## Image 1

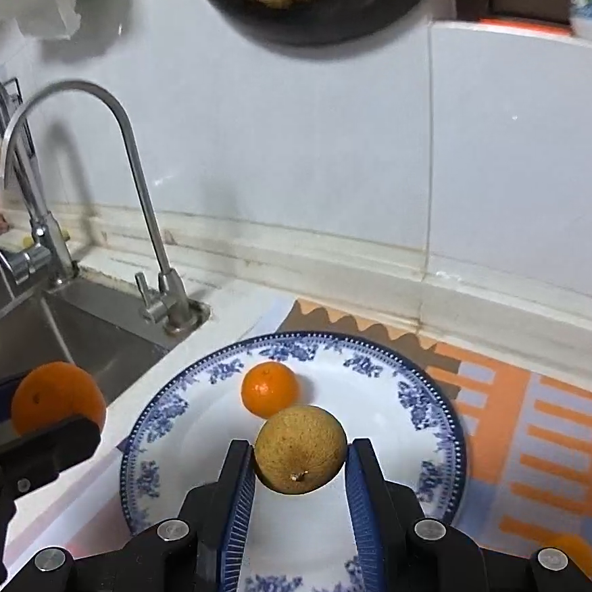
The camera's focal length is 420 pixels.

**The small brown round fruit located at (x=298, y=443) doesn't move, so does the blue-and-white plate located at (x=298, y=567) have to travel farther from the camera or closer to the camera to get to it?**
closer

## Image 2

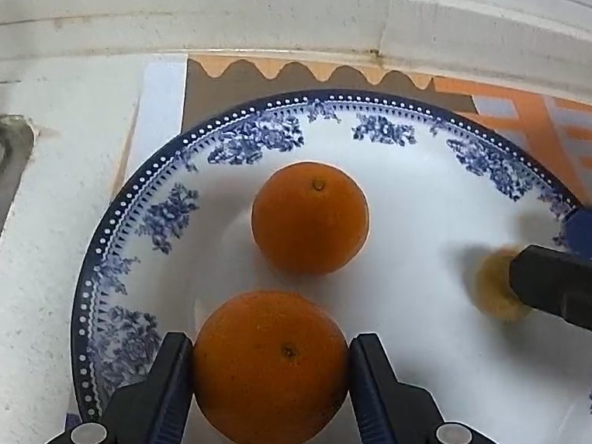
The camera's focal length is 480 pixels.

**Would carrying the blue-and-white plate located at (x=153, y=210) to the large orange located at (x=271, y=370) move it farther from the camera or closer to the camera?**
closer

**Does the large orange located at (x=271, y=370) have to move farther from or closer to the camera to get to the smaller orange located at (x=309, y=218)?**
farther

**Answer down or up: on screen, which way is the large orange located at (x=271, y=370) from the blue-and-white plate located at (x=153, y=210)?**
down

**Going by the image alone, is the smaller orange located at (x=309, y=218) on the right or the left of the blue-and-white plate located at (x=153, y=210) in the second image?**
right

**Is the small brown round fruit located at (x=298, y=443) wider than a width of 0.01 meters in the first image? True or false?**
true

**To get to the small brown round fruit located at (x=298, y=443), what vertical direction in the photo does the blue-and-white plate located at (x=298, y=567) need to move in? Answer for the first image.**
up

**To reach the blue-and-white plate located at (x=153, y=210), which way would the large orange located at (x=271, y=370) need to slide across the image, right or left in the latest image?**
left

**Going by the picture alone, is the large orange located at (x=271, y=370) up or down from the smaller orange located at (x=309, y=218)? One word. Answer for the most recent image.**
down

